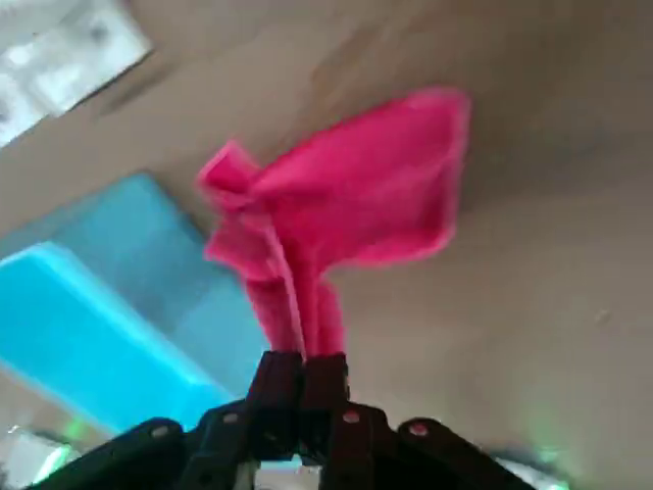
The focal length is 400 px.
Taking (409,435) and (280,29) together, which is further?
(280,29)

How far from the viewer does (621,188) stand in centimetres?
24.1

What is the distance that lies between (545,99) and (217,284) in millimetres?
283

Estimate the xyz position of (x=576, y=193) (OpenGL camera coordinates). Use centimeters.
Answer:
(15.8, 3.6, -25.0)

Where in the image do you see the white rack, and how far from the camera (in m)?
(71,52), 0.256 m

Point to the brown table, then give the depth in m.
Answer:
(531,317), 0.333 m

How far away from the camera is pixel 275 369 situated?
13.1 cm

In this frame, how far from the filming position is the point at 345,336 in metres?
0.407

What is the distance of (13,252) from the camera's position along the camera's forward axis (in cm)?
25.8

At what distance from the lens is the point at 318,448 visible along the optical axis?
113 millimetres

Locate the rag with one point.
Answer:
[357, 199]

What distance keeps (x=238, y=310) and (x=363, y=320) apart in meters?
0.120

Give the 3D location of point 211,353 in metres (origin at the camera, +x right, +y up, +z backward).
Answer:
(-0.097, -0.086, -0.325)

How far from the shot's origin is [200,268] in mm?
340

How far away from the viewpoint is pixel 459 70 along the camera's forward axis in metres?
0.217

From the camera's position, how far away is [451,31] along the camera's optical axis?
0.205m

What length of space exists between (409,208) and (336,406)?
0.636 feet

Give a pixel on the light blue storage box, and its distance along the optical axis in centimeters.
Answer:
(97,327), 47.7 centimeters

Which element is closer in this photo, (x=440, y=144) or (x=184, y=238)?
(x=440, y=144)

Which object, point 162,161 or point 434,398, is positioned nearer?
point 162,161

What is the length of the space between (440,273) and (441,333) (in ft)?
0.260
